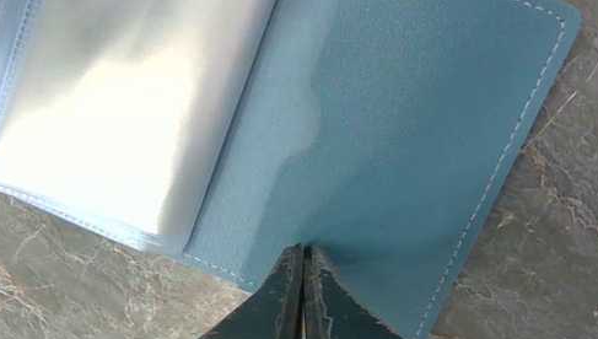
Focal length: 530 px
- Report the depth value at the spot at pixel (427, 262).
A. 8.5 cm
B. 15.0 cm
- B. 15.0 cm
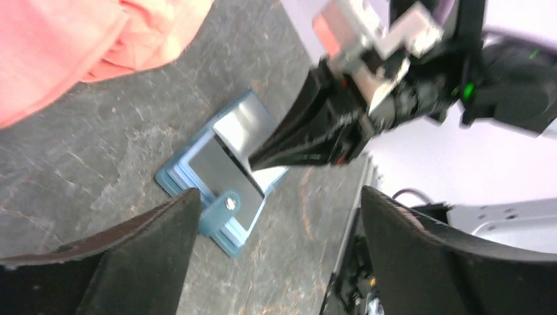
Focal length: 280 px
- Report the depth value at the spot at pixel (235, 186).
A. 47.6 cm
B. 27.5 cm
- B. 27.5 cm
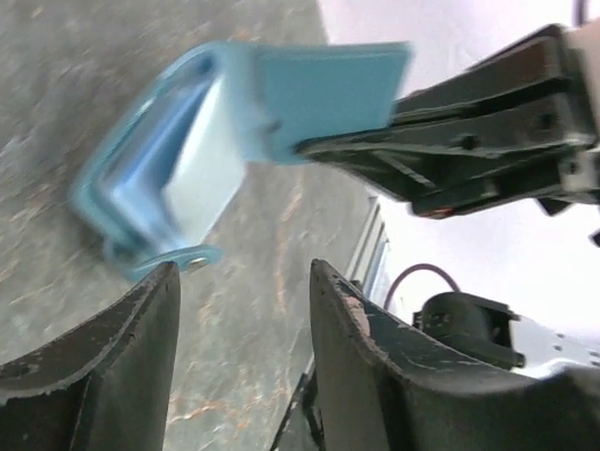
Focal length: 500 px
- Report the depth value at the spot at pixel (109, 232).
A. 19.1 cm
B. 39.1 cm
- A. 19.1 cm
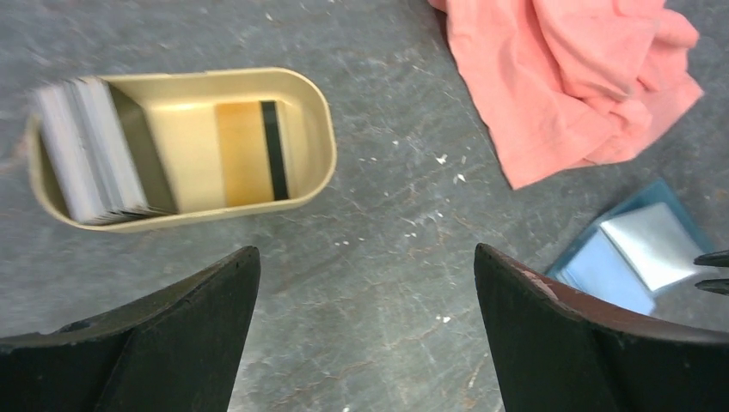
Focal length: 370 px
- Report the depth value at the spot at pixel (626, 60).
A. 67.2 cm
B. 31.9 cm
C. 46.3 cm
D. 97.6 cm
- B. 31.9 cm
